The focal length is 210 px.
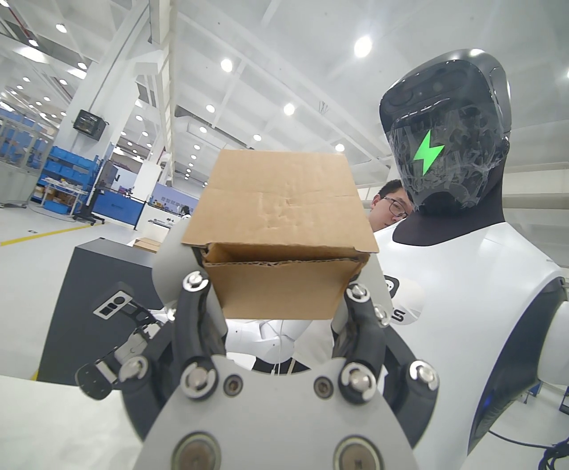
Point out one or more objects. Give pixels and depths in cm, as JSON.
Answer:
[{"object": "carton", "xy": [278, 232], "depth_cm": 9.6}]

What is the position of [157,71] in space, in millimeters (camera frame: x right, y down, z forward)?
(-3176, -4397, 5323)

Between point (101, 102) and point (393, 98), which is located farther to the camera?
point (101, 102)

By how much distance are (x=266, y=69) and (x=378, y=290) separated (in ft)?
19.991

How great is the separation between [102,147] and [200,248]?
7.316m

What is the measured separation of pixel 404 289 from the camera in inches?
10.25

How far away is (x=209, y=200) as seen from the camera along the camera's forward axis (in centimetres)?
10.8

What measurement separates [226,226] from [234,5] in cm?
578.6

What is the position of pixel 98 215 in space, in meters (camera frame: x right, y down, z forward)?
(-5.043, -0.635, 5.740)

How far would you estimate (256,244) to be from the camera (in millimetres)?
93

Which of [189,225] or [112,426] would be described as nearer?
[189,225]

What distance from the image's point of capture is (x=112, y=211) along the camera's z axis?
5906mm

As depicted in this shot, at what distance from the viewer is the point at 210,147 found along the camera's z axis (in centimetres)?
774.4

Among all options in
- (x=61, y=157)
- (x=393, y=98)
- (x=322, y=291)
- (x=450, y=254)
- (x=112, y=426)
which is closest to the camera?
(x=322, y=291)

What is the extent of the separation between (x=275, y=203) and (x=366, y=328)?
68 millimetres

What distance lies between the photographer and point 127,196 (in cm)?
611.6

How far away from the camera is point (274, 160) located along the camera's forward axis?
13.0 cm

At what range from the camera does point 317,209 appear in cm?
10.5
